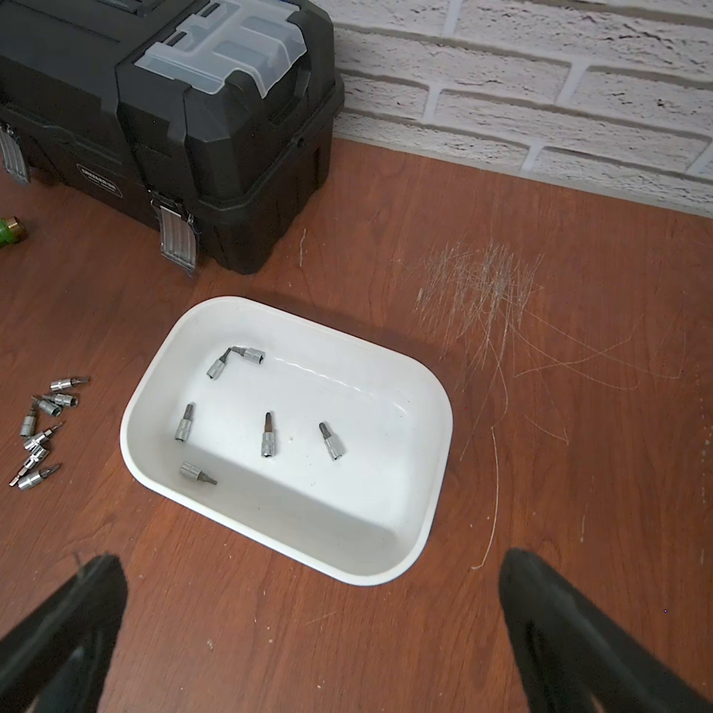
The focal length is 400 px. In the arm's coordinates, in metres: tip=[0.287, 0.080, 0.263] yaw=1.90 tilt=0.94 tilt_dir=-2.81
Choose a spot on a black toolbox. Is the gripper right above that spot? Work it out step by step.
Black toolbox: pixel (170, 105)
Spot straight below the gripper: (318, 573)
Error right in the picture ≈ -0.116 m
Error up in the picture ≈ 0.301 m
Picture right, in the arm's axes = (cos(yaw), sin(yaw)) = (cos(1.90), sin(1.90)) = (-0.323, 0.946)
Picture up, in the arm's axes = (-sin(yaw), cos(yaw)) = (-0.946, -0.323)
Move = error right * picture right + error up * picture up = -0.116 * (-0.323, 0.946) + 0.301 * (-0.946, -0.323) = (-0.247, -0.207) m
Target = tip + move = (0.287, 0.080) + (-0.247, -0.207) = (0.040, -0.127) m
Distance to move = sqrt((-0.247)^2 + (-0.207)^2) = 0.322 m
Lined up (within 0.02 m)? 0.322 >= 0.02, so no
